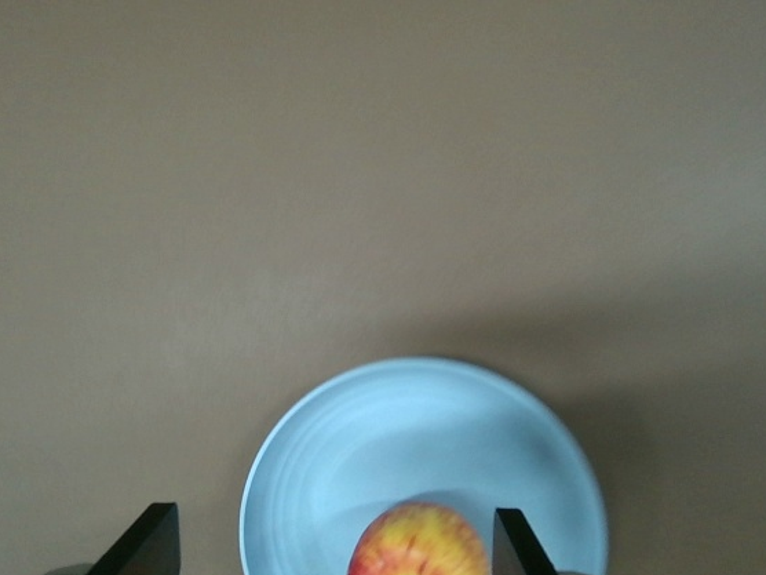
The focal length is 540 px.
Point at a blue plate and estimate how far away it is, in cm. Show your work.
Location: (438, 430)
Opposite edges: (242, 565), (570, 436)
Size in pixels = √((570 - 242)² + (565 - 436)²) = 352 px
Actual size ≈ 19.5 cm
Depth = focal length · actual size / size in pixels = 540 · 19.5 / 352 = 29.9 cm
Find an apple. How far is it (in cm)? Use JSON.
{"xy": [419, 561], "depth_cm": 25.6}
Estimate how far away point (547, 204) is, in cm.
30.3
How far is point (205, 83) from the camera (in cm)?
32.2
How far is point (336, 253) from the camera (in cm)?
31.6
